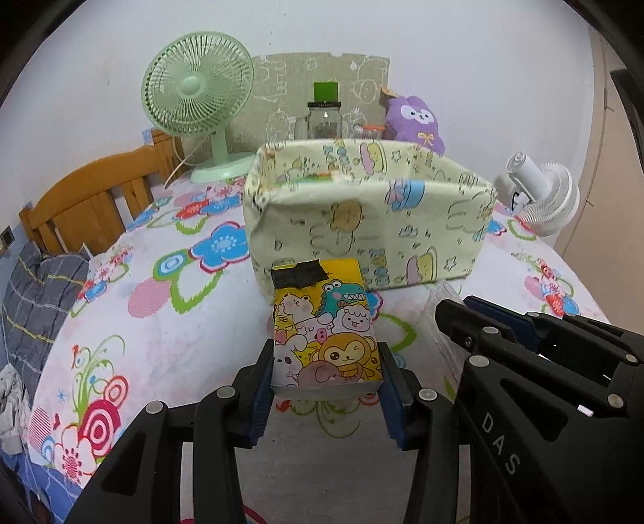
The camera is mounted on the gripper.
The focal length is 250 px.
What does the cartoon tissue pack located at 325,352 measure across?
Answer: Approx. 0.045 m.
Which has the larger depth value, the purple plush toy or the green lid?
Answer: The purple plush toy.
